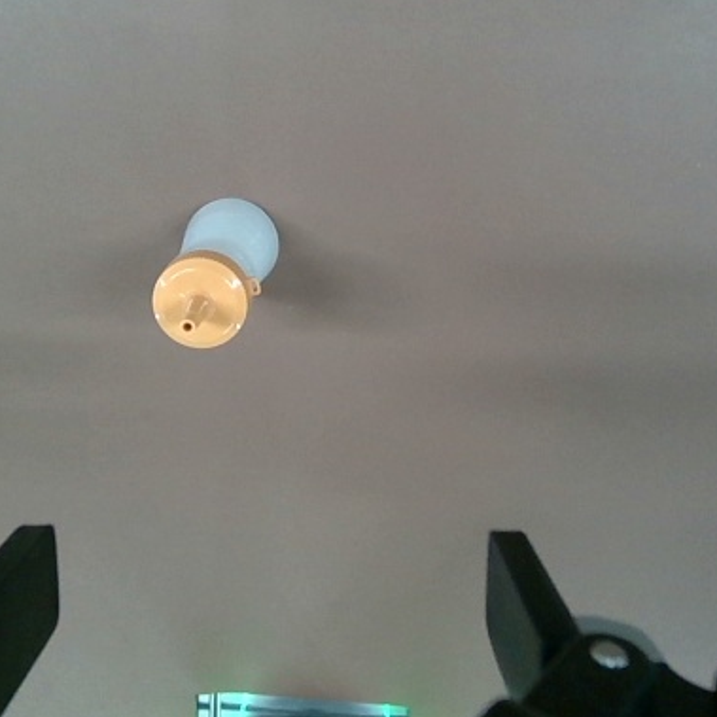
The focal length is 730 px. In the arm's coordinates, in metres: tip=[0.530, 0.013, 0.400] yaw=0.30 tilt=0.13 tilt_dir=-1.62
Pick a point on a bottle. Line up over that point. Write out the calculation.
Bottle: pixel (205, 296)
Going straight down, the gripper lands at: (329, 234)
Offset right in the image ≈ -0.063 m
Offset up in the image ≈ -0.005 m
Image right, in the arm's axes = (cos(yaw), sin(yaw)) = (cos(0.30), sin(0.30)) = (0.955, 0.296)
Image up, in the arm's axes = (-sin(yaw), cos(yaw)) = (-0.296, 0.955)
Move = offset right × image right + offset up × image up = -0.063 × (0.955, 0.296) + (-0.005) × (-0.296, 0.955) = (-0.059, -0.023) m
Goal = tip + move = (0.530, 0.013) + (-0.059, -0.023) = (0.471, -0.010) m
Length of the move = √((-0.059)² + (-0.023)²) = 0.063 m
Lined up before the move (within 0.02 m)? 0.063 ≥ 0.02, so no
